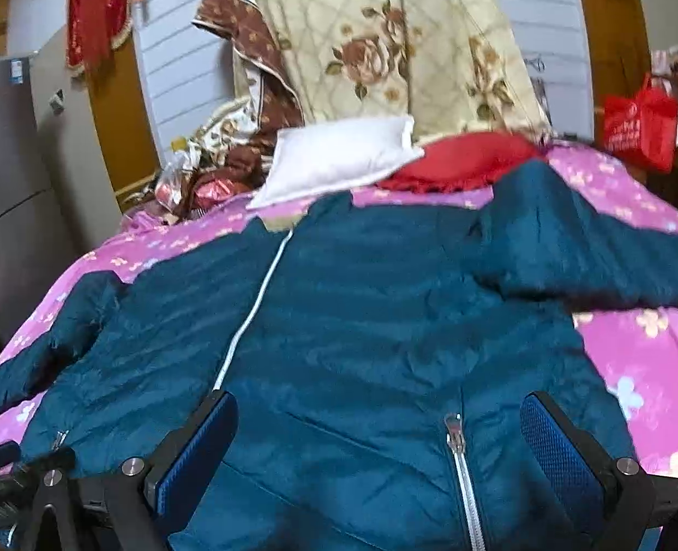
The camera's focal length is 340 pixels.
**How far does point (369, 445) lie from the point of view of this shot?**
about 17.0cm

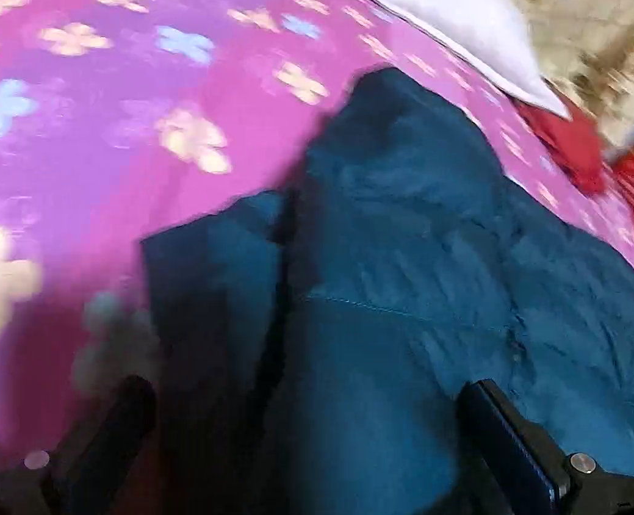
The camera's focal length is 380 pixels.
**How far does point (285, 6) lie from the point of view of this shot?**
about 30.5cm

